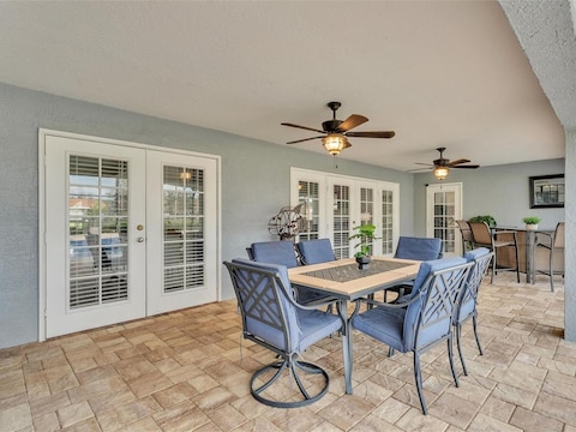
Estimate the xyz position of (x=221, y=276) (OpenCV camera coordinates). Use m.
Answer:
(-0.86, 0.80, 4.46)

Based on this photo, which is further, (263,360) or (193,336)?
(193,336)

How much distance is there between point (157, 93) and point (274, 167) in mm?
2163

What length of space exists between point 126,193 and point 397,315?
303 cm

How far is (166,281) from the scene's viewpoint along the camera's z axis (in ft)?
13.2

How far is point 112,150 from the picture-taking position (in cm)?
363

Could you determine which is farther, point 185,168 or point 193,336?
point 185,168

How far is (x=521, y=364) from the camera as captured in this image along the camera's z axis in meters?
2.42

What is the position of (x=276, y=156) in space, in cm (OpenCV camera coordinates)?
(-16, -90, 508)

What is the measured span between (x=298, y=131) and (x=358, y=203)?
2.67 metres

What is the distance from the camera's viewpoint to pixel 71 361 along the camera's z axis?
9.25 feet

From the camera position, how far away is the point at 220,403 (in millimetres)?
2124

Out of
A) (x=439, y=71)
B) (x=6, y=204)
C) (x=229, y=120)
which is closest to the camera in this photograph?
(x=439, y=71)

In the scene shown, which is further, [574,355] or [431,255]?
[431,255]

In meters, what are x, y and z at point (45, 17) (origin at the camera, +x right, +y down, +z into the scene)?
(-1.41, -1.16, 2.08)

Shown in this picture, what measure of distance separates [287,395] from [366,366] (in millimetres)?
694

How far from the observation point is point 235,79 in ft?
9.22

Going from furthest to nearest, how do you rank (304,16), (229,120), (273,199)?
(273,199) > (229,120) > (304,16)

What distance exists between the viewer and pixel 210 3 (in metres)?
1.85

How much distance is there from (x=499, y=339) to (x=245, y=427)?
242 centimetres

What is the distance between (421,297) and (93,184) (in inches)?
129

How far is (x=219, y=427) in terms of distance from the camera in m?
1.89

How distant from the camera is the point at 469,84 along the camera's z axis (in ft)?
8.94
